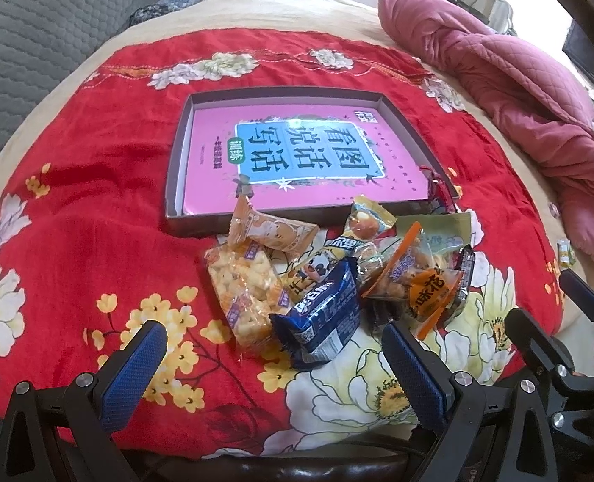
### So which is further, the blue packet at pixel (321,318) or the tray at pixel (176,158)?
My answer is the tray.

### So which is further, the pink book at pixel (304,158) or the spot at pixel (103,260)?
My answer is the pink book at pixel (304,158).

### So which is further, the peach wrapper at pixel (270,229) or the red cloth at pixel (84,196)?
My answer is the red cloth.

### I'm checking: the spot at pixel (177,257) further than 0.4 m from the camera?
no

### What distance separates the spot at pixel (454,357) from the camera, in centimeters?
About 19.2 cm from the camera.

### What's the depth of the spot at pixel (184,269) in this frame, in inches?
About 7.8 in from the camera.

